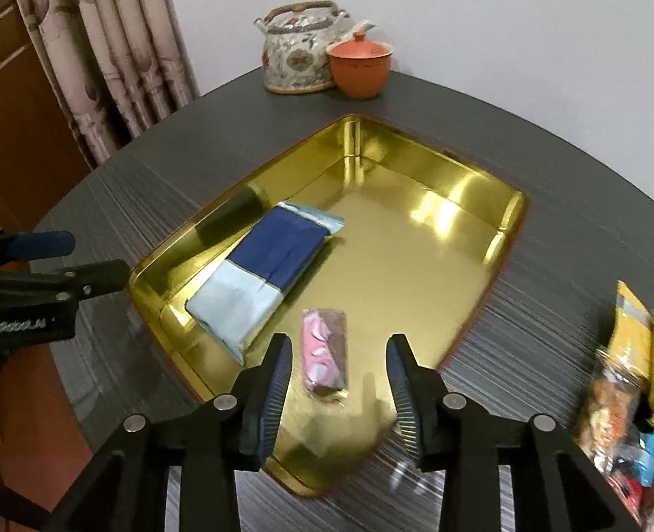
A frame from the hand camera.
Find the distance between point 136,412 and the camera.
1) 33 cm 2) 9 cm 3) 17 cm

3

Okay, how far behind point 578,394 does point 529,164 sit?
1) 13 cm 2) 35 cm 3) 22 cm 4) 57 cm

1

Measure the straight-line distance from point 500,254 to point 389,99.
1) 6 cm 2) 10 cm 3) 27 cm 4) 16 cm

3

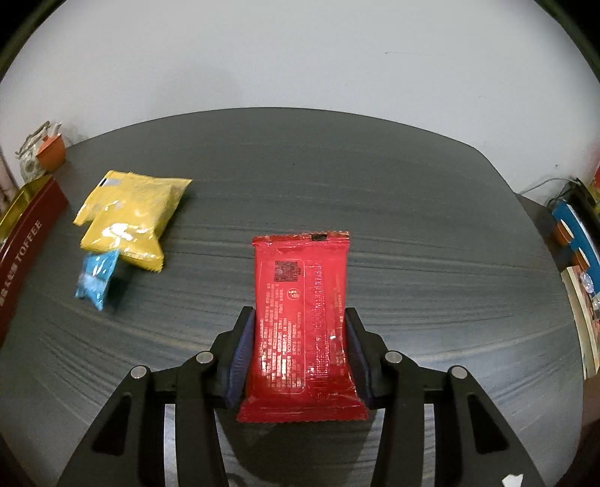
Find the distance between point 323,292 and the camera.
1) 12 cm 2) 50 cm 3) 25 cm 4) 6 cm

1

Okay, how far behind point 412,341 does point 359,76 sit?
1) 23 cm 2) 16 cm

2

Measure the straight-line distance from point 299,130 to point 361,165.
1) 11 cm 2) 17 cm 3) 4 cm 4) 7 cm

1

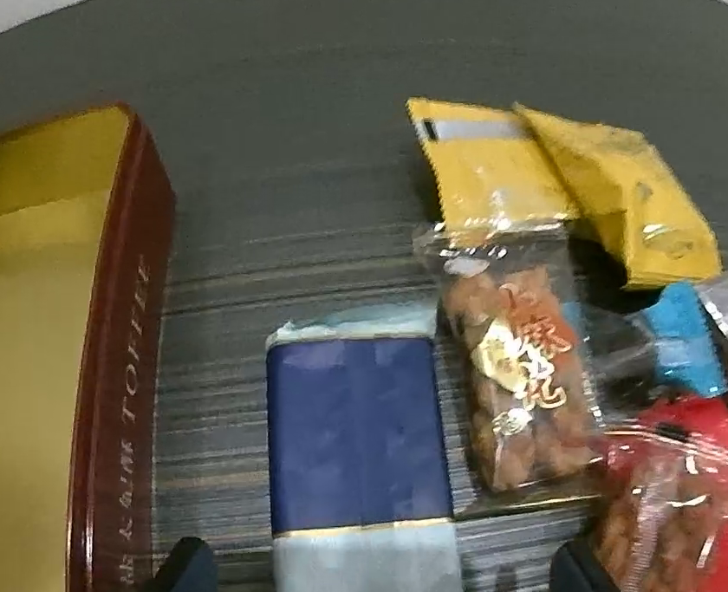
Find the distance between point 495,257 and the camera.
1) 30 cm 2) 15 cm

2

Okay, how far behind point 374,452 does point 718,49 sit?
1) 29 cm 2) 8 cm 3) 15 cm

3

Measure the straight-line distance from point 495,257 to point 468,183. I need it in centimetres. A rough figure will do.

3 cm

